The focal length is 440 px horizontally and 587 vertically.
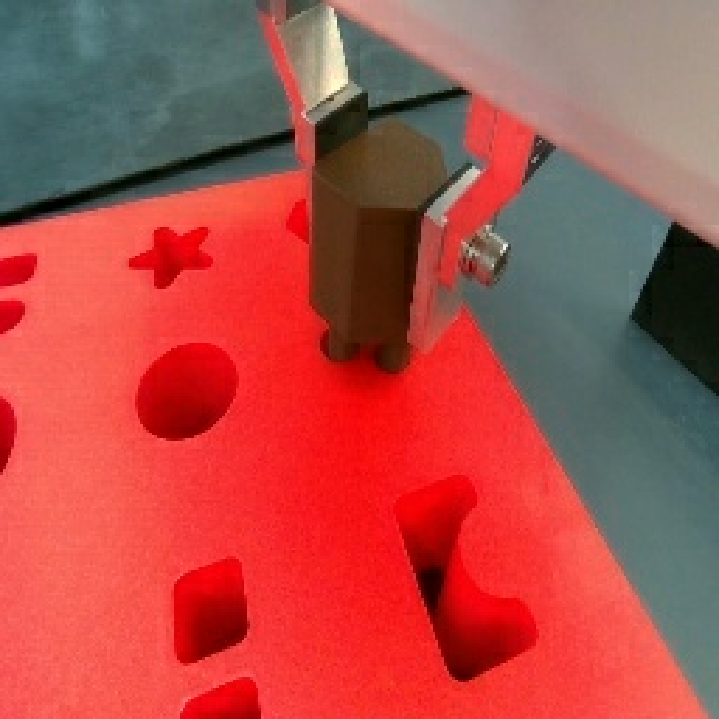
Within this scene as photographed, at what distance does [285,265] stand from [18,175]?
234mm

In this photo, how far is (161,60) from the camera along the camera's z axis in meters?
0.328

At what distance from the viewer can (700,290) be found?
218 millimetres

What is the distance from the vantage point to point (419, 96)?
0.413 meters

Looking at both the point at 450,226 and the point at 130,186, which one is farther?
the point at 130,186

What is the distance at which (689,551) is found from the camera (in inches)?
7.00

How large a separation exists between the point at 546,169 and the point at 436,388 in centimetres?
26.4

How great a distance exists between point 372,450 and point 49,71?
1.056 feet

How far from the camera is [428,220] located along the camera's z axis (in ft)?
0.364

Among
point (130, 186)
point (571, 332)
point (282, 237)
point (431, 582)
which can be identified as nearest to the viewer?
point (431, 582)

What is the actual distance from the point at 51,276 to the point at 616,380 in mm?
273

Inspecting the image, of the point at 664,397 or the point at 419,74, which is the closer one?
the point at 664,397

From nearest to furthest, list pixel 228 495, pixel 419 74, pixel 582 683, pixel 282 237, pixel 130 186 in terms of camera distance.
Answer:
pixel 582 683, pixel 228 495, pixel 282 237, pixel 130 186, pixel 419 74

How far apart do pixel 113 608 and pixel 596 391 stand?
0.725 ft

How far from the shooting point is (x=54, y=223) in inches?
8.21

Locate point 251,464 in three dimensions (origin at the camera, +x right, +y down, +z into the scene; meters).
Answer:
(-0.031, 0.024, 0.138)

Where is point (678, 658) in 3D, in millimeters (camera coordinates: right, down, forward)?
(117, 79, 156)

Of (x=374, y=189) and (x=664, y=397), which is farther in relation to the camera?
(x=664, y=397)

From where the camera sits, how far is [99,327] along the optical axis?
0.563ft

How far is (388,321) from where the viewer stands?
0.135 meters

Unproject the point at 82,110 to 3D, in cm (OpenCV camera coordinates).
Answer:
(-19.2, -13.5, 31.1)

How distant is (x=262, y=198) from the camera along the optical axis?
0.226m

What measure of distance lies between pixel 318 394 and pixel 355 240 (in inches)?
1.89
